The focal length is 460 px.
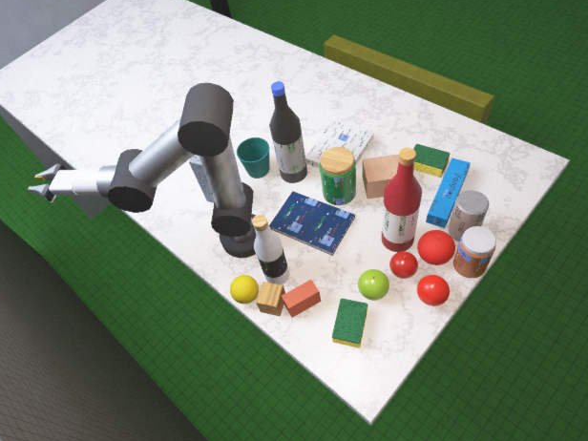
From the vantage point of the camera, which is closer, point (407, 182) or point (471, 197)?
point (407, 182)

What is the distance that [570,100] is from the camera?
253.2 cm

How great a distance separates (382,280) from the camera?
0.997 m

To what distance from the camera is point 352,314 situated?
0.990 m

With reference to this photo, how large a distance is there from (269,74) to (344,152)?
558 mm

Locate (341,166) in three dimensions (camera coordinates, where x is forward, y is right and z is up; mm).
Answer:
(1088, 109, 126)

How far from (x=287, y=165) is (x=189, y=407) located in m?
1.199

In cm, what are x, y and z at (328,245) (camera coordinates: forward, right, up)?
(111.4, 8.3, -6.1)

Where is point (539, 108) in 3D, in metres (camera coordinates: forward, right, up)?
(2.529, 1.301, 0.595)

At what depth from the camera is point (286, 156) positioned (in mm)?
1163

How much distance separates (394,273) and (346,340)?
0.188 metres

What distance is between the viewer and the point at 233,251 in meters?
1.116

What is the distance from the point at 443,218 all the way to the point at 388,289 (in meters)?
0.222

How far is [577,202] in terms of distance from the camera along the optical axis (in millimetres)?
2181

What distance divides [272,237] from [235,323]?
1.188m

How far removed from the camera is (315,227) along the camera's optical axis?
1.148m

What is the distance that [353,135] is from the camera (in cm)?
129.3

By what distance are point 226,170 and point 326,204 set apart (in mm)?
357

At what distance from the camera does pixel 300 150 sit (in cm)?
116.6
